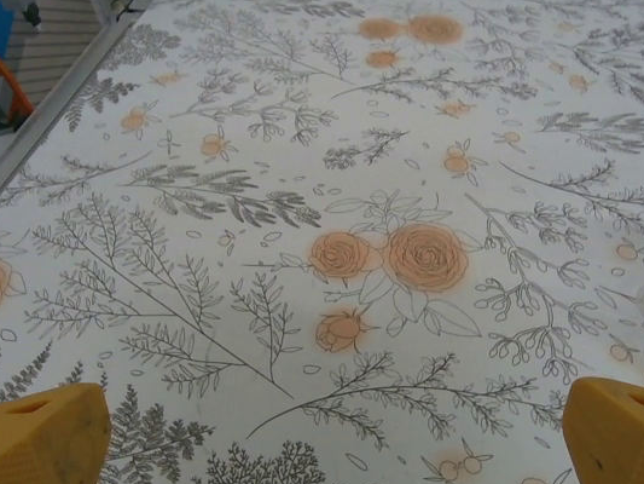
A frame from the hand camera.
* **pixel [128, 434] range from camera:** 7.3 inches
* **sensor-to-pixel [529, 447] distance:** 7.0 inches
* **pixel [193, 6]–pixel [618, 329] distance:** 14.3 inches
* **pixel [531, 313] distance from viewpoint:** 8.2 inches
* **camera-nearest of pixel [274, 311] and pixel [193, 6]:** Pixel [274, 311]
